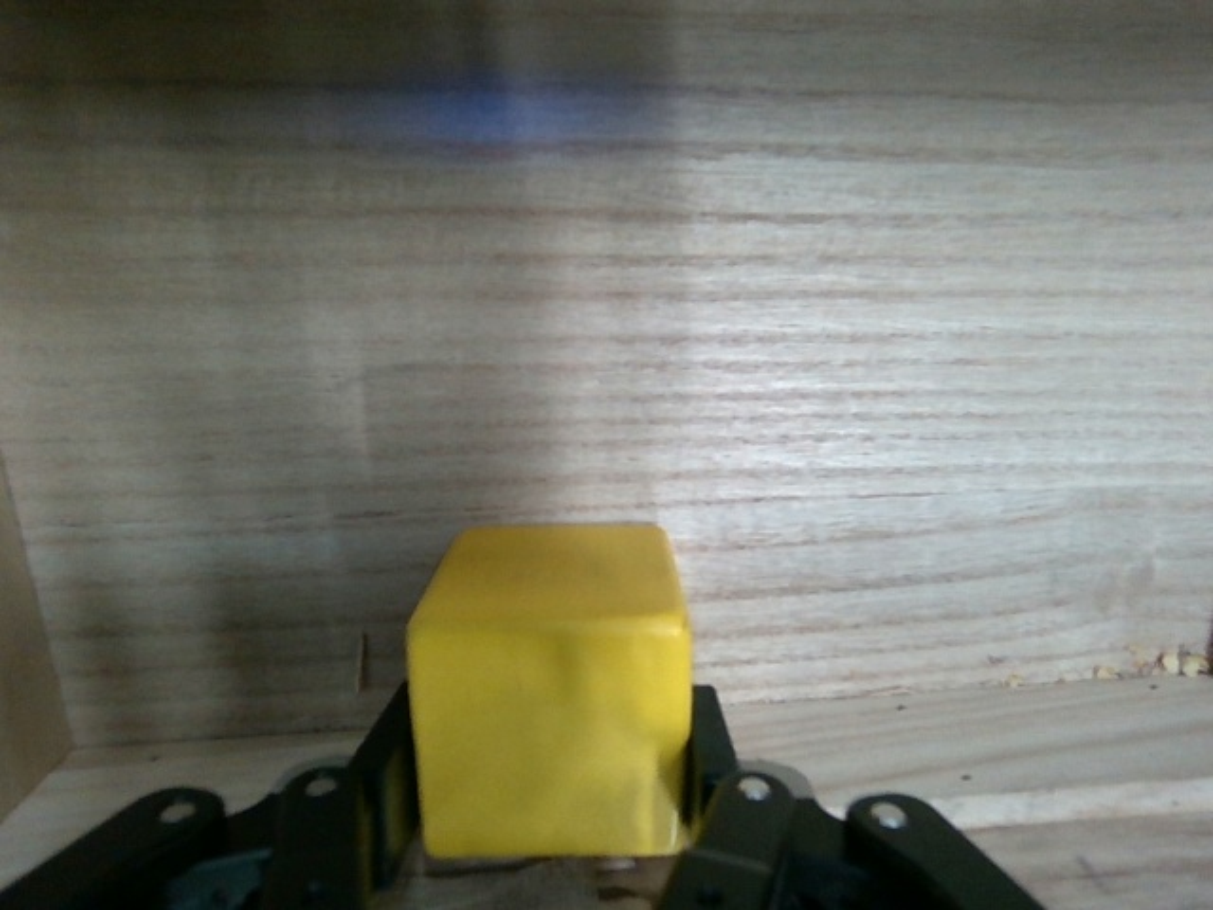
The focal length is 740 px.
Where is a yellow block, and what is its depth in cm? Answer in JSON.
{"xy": [550, 630], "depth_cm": 12.6}
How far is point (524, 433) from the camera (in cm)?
16.6
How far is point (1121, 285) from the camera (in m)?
0.169
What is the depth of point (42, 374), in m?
0.154
